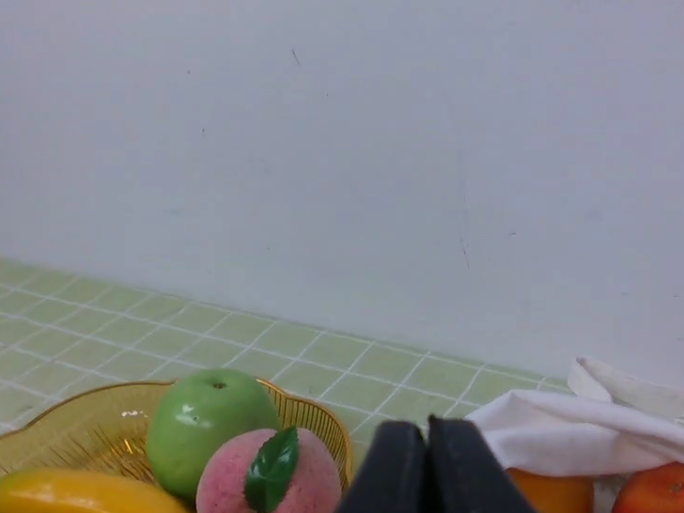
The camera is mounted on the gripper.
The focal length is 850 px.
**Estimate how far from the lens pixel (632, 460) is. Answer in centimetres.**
40.2 cm.

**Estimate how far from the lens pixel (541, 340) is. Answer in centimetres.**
62.1 cm.

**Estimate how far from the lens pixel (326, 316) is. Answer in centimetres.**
72.8 cm.

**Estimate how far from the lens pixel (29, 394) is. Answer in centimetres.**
69.6 cm.

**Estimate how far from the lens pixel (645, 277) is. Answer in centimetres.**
55.0 cm.

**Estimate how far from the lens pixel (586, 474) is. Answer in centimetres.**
40.8 cm.

